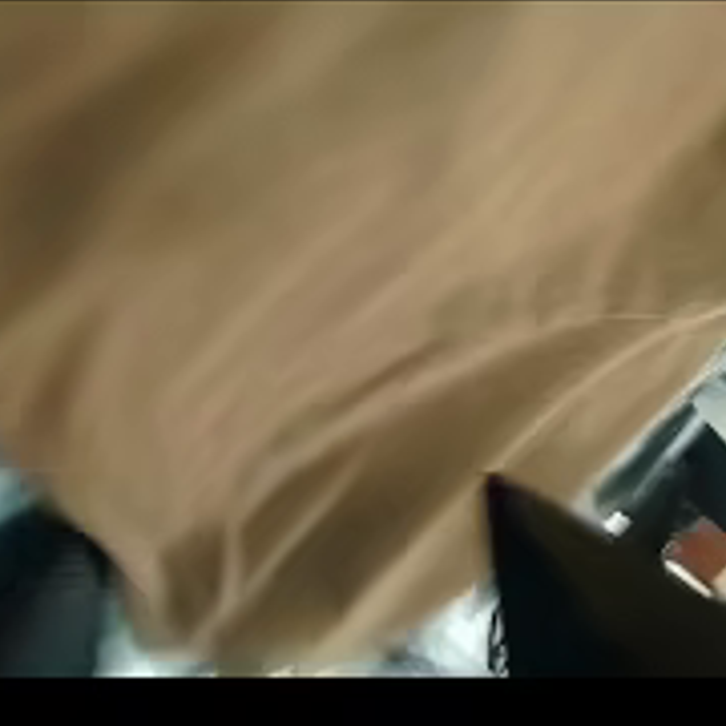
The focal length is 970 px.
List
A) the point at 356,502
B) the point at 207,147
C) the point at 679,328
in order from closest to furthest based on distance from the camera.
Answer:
the point at 207,147 < the point at 356,502 < the point at 679,328

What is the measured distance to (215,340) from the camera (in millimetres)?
167

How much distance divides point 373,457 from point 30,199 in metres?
0.15

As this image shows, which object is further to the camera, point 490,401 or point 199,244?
point 490,401

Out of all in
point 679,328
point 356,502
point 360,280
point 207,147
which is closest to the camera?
point 207,147

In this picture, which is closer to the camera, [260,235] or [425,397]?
[260,235]

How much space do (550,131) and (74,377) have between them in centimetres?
11.4

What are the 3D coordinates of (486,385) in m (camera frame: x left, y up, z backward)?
(-0.035, -0.006, -0.282)

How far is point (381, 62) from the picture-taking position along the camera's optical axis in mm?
150

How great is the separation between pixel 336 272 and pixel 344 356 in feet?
0.10

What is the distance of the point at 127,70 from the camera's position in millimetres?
114

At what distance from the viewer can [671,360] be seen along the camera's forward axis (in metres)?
0.41

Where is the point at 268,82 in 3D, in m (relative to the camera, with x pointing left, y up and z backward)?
(0.013, 0.039, -0.134)

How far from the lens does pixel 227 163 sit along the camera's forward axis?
0.14 meters

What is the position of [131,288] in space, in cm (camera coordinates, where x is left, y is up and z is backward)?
(3.4, 1.1, -14.2)

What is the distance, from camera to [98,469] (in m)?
0.17

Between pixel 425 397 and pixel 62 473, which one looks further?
pixel 425 397

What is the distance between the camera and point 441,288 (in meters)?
0.22

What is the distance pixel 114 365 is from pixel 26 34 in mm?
62

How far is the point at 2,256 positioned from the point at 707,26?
0.17 metres

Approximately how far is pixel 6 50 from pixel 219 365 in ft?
0.27

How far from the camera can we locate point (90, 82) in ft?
0.37

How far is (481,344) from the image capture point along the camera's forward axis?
25.9cm
